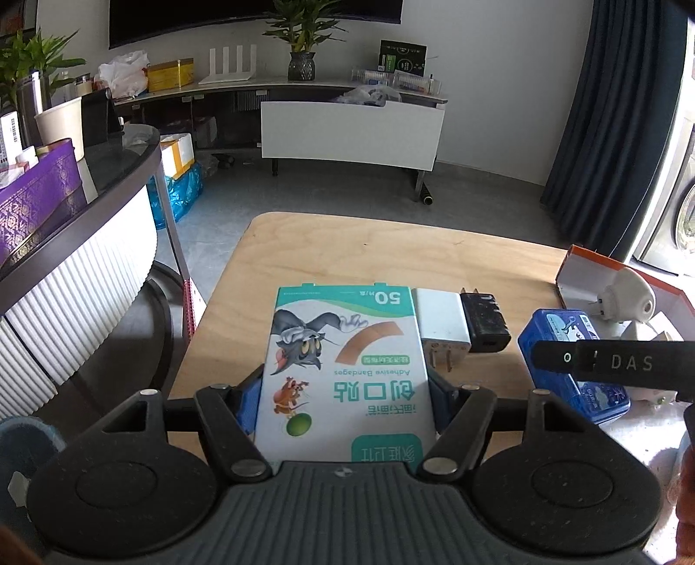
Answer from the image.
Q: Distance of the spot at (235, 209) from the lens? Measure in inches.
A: 43 inches
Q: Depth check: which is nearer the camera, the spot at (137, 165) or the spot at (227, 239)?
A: The spot at (137, 165)
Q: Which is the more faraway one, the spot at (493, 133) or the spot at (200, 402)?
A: The spot at (493, 133)
